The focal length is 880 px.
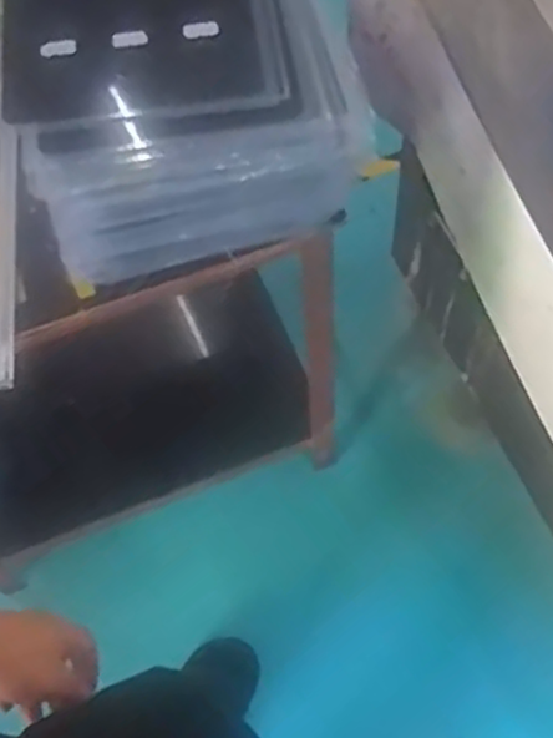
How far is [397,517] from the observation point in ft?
4.534

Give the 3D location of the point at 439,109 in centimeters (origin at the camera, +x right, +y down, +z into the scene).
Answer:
(15.0, -24.0, 80.2)

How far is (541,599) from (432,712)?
0.236m

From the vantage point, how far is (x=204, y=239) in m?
0.791

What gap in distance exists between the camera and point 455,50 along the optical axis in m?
0.728

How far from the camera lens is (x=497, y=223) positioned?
0.749m

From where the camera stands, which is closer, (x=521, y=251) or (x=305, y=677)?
(x=521, y=251)

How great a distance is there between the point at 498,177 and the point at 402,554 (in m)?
0.791

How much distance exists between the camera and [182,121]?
2.243 feet

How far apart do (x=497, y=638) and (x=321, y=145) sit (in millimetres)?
919

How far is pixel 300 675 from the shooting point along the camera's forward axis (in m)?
1.345

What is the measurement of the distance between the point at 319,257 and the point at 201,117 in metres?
0.305

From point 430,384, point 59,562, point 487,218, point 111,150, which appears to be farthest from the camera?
point 430,384

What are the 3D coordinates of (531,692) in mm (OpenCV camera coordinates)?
(378, 478, 1296)

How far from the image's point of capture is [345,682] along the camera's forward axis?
1340 millimetres

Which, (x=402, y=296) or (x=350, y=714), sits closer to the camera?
(x=350, y=714)

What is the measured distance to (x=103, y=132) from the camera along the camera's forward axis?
0.676 metres

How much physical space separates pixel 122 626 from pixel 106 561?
10.2 cm

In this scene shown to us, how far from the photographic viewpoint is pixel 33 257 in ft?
2.681

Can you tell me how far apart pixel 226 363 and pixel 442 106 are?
45.37 inches

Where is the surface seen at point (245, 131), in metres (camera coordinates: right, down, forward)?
(-0.024, -0.185, 0.682)

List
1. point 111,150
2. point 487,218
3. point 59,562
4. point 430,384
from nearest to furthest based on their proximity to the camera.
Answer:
point 111,150
point 487,218
point 59,562
point 430,384

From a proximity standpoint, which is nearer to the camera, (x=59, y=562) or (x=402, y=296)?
(x=59, y=562)
